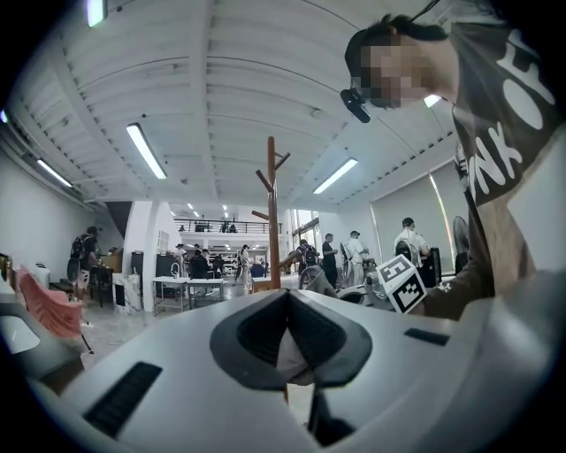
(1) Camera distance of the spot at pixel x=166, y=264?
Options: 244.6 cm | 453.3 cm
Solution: 244.6 cm
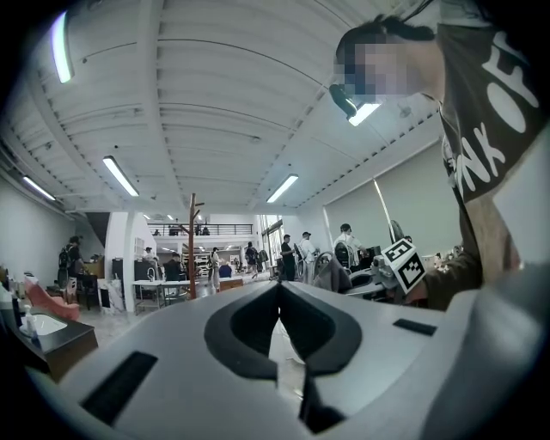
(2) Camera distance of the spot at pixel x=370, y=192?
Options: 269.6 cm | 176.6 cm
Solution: 269.6 cm
